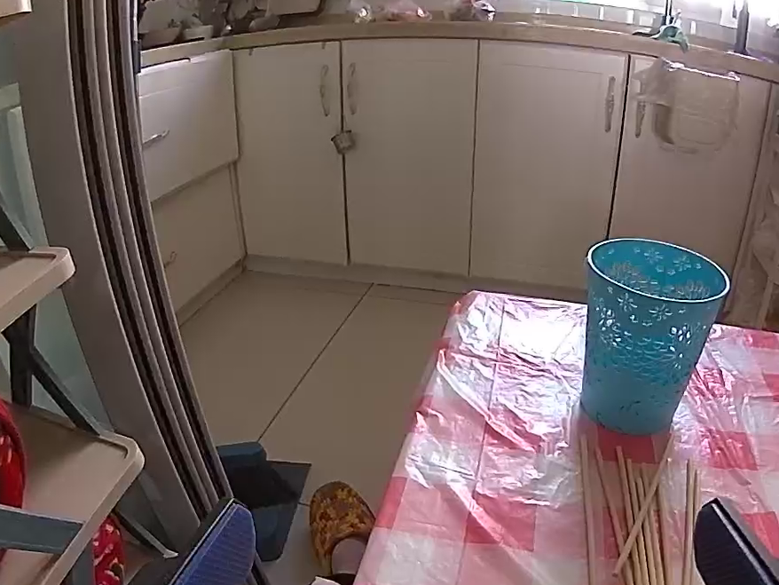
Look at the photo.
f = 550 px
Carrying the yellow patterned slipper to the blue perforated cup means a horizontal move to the right in the frame.
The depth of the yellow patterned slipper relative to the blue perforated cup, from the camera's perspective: farther.
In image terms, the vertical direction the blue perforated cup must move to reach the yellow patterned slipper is down.
